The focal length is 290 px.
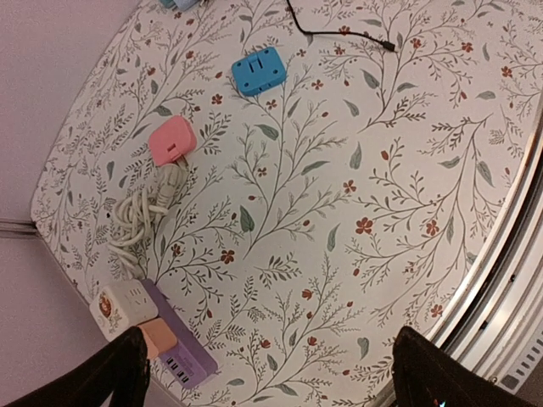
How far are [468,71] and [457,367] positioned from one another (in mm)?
362

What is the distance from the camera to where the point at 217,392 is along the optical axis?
0.326m

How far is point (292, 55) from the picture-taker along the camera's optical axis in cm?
35.0

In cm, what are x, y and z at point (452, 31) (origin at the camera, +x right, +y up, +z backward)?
(24.6, 22.4, -28.9)

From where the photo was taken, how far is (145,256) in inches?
14.92

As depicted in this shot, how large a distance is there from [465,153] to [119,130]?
0.496 m

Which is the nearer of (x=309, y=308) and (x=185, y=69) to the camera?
(x=309, y=308)

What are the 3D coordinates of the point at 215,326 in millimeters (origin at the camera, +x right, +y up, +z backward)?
(-68, -160, -338)

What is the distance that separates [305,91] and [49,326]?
0.533m

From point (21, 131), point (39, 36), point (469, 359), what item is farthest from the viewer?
point (21, 131)

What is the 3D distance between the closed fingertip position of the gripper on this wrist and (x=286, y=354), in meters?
0.254

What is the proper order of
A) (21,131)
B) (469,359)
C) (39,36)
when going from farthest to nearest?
(21,131) → (39,36) → (469,359)

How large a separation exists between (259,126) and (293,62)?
9.9cm

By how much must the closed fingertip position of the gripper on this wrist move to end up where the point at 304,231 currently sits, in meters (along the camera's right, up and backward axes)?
(0.039, 0.017, -0.228)

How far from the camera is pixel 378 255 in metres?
0.294

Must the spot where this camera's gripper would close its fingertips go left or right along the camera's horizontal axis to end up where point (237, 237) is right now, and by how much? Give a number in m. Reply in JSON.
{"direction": "left", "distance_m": 0.038}

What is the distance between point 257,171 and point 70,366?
0.404 metres

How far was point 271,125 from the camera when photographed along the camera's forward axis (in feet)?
1.135

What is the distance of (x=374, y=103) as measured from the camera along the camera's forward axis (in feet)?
1.026

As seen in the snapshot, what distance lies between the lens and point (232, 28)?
383 mm

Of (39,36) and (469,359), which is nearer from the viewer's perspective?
(469,359)

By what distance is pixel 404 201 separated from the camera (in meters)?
0.292

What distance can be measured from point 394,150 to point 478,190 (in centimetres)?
11.1

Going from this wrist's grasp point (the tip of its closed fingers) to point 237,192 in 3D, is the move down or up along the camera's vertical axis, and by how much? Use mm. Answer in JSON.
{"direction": "up", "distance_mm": 61}

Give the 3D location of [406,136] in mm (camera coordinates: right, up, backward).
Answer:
(156, 72, -298)

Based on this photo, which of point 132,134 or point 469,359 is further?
point 132,134

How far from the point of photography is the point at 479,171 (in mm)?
269
